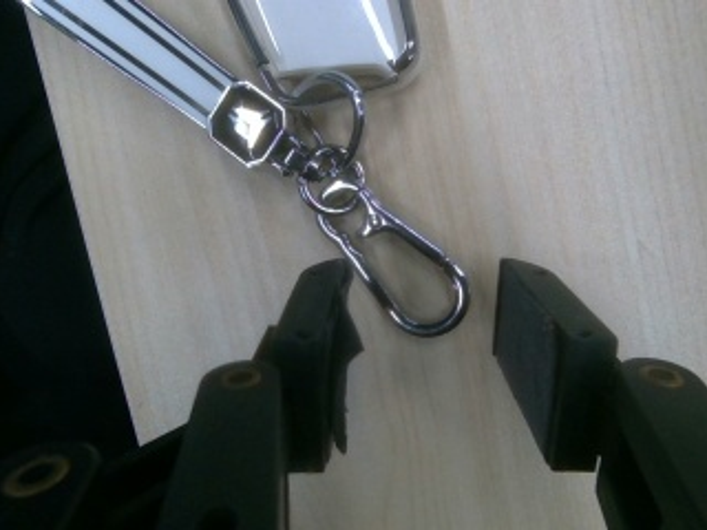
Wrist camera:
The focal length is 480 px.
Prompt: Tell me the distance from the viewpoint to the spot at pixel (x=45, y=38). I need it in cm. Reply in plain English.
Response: Looking through the camera, the spot at pixel (x=45, y=38) is about 12.9 cm away.

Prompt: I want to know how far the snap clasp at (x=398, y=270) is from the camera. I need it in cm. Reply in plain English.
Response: The camera is separated from the snap clasp at (x=398, y=270) by 12.3 cm.

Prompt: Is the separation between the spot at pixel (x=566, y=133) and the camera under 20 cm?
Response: yes

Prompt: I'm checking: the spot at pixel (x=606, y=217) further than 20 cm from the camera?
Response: no

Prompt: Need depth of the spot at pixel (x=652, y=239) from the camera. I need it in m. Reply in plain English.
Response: Measured from the camera, the spot at pixel (x=652, y=239) is 0.109 m away.

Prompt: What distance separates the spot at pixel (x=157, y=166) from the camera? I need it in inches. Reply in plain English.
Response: The estimated depth of the spot at pixel (x=157, y=166) from the camera is 5.1 in.

